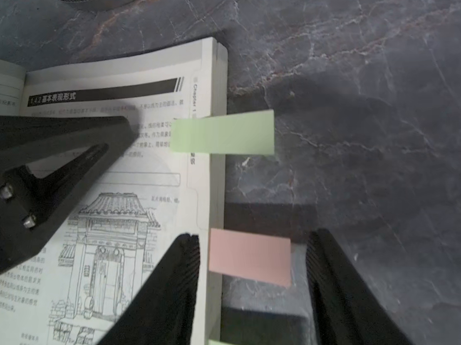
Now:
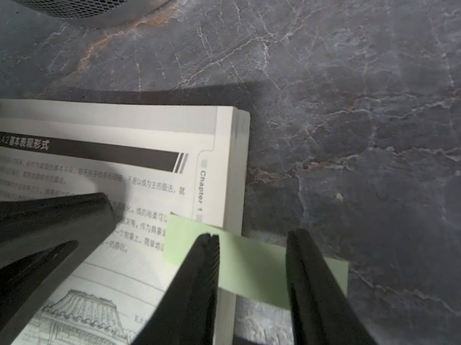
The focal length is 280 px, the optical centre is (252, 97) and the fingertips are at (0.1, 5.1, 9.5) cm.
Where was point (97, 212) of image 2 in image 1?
[121, 124]
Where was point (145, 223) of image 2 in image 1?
[155, 132]
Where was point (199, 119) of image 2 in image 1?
[189, 51]
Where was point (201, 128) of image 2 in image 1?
[191, 57]
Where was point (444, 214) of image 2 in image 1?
[359, 89]
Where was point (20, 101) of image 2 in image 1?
[47, 69]
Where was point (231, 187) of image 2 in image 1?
[215, 91]
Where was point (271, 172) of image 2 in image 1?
[244, 87]
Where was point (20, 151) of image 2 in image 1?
[52, 104]
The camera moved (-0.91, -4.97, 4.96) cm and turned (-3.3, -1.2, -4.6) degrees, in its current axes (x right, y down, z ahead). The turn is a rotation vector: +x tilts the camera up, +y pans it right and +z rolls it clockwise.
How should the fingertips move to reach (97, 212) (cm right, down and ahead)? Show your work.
Match in image 1: (121, 124)
Lens distortion: small
Without the rotation = (121, 124) rotated by (3.3, 1.2, 4.6) degrees = (127, 97)
Disparity in y = 97 - 212 = -115 px
Pixels from centre = 97 - 97 = 0 px
Depth = (focal length * move down - pixels from centre * move ahead) / disparity = (280 * (-4.97) - 0 * 4.96) / (-115) = (-1391.6 - 0) / (-115) = -1391.6 / (-115) = 12.1 cm
Right of the camera ~ -6.7 cm
Down from the camera ~ 4.7 cm
From the fingertips = (right, down, depth) - fingertips = (-6.7, 4.7, 12.1) - (0.1, 5.1, 9.5) = (-6.8, -0.4, 2.6) cm
Would closing now pinch that exact spot? no
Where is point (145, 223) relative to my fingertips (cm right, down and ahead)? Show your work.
Match in image 1: (155, 132)
Lens distortion: small
Without the rotation = (155, 132) rotated by (3.3, 1.2, 4.6) degrees = (160, 108)
Disparity in y = 108 - 223 = -115 px
Pixels from centre = 108 - 97 = 11 px
Depth = (focal length * move down - pixels from centre * move ahead) / disparity = (280 * (-4.97) - 11 * 4.96) / (-115) = (-1391.6 - 54.56) / (-115) = -1446.16 / (-115) = 12.6 cm
Right of the camera ~ -4.8 cm
Down from the camera ~ 5.3 cm
From the fingertips = (right, down, depth) - fingertips = (-4.8, 5.3, 12.6) - (0.1, 5.1, 9.5) = (-4.9, 0.2, 3.1) cm
Would closing now pinch that exact spot? no
